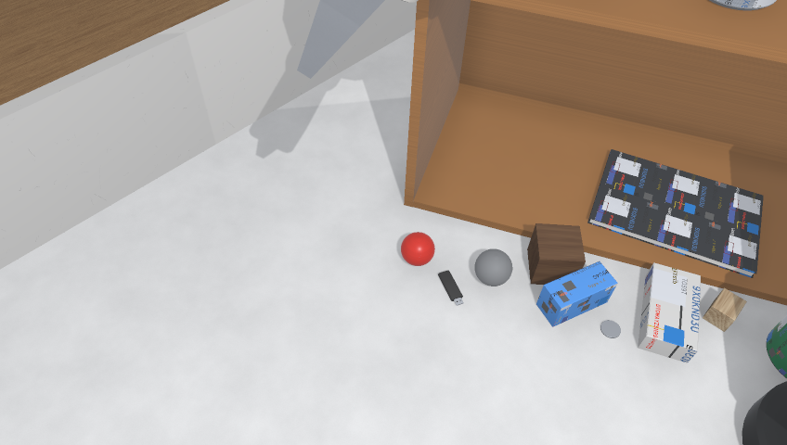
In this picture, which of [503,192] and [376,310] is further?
[503,192]

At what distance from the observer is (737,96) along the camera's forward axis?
729 millimetres

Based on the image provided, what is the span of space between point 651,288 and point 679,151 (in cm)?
23.8

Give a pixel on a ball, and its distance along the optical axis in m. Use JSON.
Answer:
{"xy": [493, 267], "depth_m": 0.634}

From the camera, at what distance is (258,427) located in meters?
0.560

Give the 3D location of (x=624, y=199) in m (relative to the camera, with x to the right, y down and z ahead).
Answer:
(0.266, -0.026, 0.718)

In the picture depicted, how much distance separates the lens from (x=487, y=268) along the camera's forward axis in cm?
63.5

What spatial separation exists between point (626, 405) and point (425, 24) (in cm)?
39.5

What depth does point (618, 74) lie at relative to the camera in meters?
0.756

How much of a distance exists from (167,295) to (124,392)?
107 millimetres

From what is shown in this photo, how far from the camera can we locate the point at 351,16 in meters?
0.251

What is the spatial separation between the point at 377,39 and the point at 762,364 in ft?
2.254

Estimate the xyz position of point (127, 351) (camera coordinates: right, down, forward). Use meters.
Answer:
(-0.258, 0.125, 0.603)

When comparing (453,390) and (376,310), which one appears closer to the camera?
(453,390)

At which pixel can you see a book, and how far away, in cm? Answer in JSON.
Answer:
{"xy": [679, 212], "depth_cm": 70.8}

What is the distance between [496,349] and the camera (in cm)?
61.5

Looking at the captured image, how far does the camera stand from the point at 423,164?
0.723 meters

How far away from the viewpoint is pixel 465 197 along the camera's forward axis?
2.381 feet
